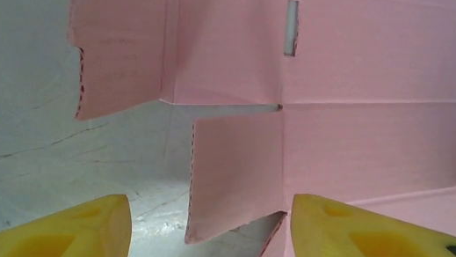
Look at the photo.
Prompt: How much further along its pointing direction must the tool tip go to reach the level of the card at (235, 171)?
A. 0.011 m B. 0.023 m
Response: B

